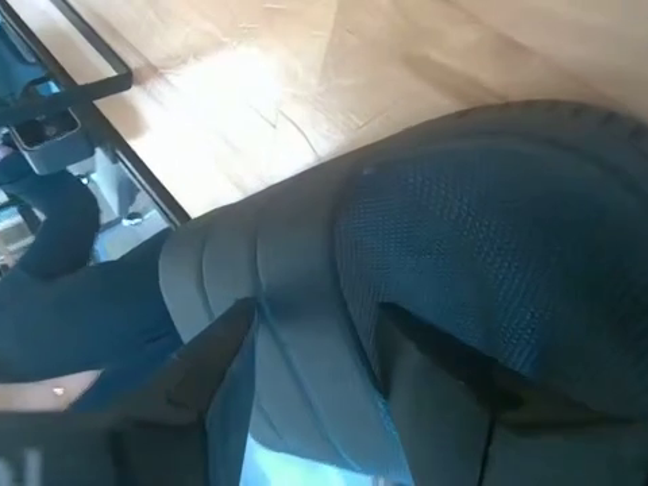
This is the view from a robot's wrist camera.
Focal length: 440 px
Input: how far is the black slide @ [296, 282] off the gripper centerline, left or right in cm? Tell me briefly.
Output: The left/right gap between the gripper fingers and the black slide @ [296, 282] measures 0.7 cm left.
